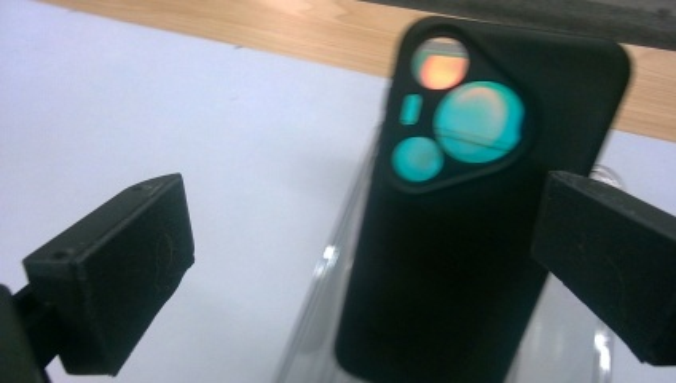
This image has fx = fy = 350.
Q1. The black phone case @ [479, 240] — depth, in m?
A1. About 0.14 m.

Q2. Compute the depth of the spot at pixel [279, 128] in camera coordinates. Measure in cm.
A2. That's 26 cm.

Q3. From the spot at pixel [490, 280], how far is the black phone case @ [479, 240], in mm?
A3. I'd say 19 mm.

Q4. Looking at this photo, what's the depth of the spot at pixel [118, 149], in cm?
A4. About 27 cm.

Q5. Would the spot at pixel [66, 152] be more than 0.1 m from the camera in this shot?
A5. yes

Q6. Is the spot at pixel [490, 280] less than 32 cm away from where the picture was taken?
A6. yes

